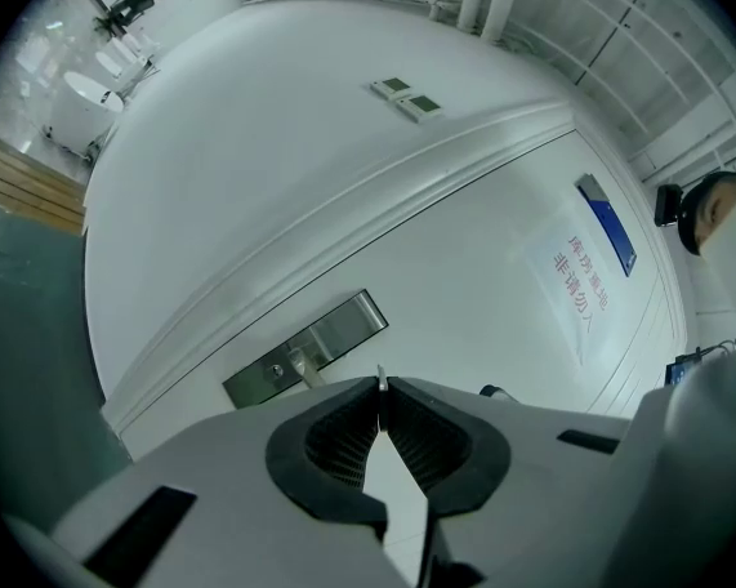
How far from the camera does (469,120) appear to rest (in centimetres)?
31.2

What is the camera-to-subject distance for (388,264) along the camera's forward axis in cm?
31.3

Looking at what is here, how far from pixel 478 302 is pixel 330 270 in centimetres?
25.2

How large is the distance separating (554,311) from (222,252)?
0.640m

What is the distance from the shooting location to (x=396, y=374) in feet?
0.976

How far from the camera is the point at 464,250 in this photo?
306 millimetres

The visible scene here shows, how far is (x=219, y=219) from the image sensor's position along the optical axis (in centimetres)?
34.5

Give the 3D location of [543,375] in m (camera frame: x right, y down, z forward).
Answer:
(0.325, 0.159, 0.273)

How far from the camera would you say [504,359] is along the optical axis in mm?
284

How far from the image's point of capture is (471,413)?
0.208ft

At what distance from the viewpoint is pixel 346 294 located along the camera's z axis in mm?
310

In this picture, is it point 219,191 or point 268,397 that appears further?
point 219,191

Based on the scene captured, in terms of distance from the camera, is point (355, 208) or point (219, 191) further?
point (219, 191)

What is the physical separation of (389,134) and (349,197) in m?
0.193

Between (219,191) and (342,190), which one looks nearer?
(342,190)

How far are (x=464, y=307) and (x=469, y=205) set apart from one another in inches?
7.42

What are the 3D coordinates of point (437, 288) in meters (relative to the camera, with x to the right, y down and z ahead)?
(0.113, -0.009, 0.304)

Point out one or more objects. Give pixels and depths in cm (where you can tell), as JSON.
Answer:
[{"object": "key", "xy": [382, 378]}, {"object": "small round fitting", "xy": [277, 370], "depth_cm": 29.7}]
